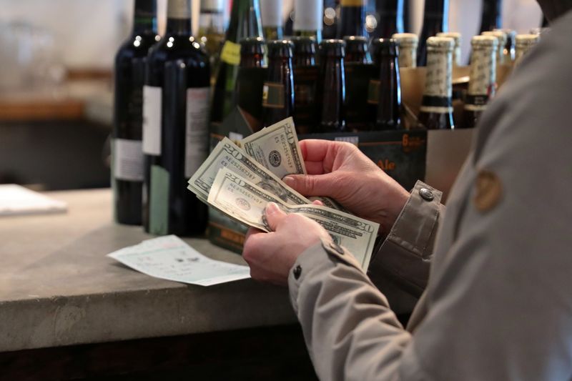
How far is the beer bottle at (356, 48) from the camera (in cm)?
177.2
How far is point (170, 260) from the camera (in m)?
1.624
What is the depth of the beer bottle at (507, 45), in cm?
190.8
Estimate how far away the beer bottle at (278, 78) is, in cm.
165.9
